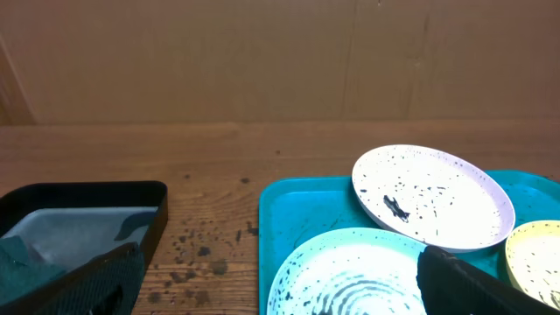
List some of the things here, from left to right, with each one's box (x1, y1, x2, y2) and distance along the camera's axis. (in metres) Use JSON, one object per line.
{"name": "blue tray", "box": [259, 171, 560, 314], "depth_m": 0.357}
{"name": "white speckled plate", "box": [267, 228, 425, 315], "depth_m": 0.278}
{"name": "white speckled plate", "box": [352, 145, 515, 253], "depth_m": 0.367}
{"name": "yellow speckled plate", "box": [506, 220, 560, 310], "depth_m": 0.299}

